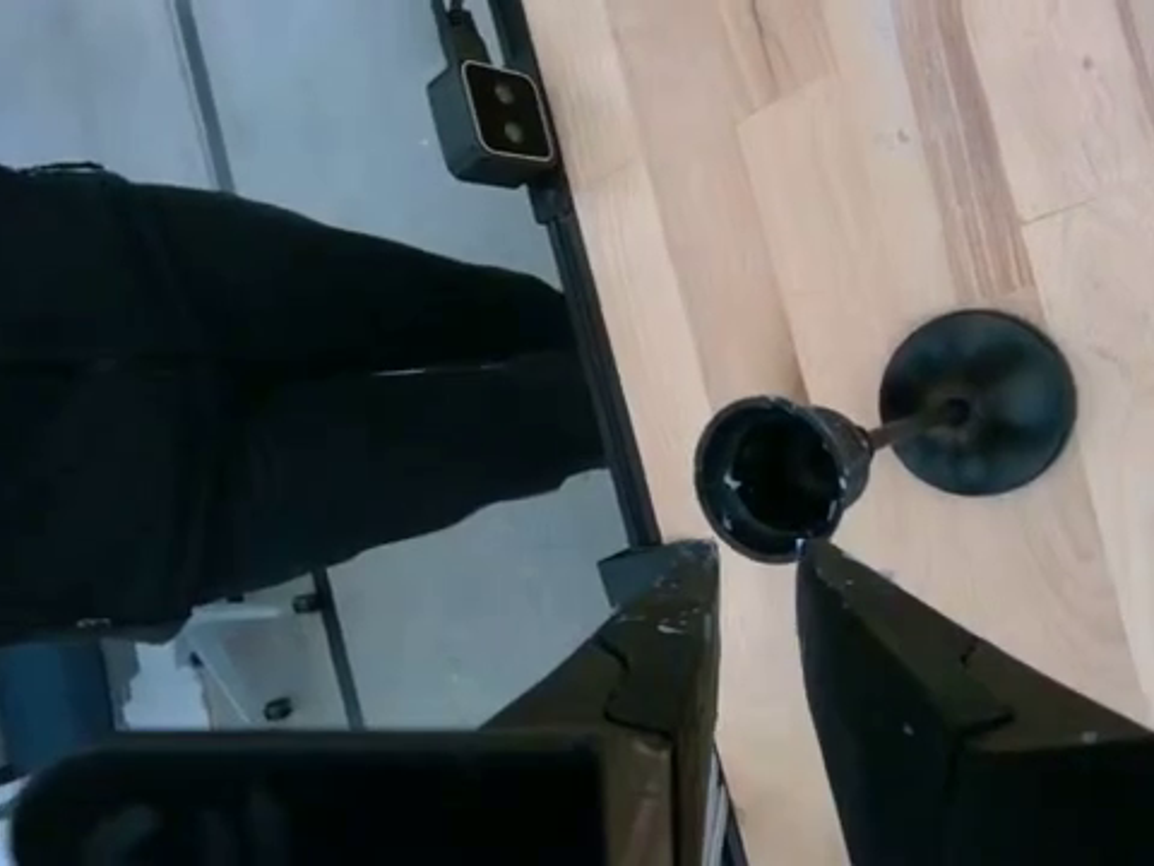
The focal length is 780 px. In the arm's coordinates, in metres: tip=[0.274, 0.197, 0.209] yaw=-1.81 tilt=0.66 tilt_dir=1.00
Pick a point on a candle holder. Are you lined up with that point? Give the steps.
Candle holder: pixel (979, 400)
Spot straight below the gripper: (1054, 420)
Error right in the image ≈ -0.025 m
Error up in the image ≈ 0.005 m
Image right, in the arm's axes = (cos(yaw), sin(yaw)) = (cos(-1.81), sin(-1.81)) = (-0.237, -0.972)
Image up, in the arm's axes = (-sin(yaw), cos(yaw)) = (0.972, -0.237)
Move = error right × image right + error up × image up = -0.025 × (-0.237, -0.972) + 0.005 × (0.972, -0.237) = (0.011, 0.023) m
Goal = tip + move = (0.274, 0.197) + (0.011, 0.023) = (0.285, 0.220) m
Distance to move = √(0.011² + 0.023²) = 0.025 m
Lined up (within 0.02 m)? 0.025 ≥ 0.02, so no
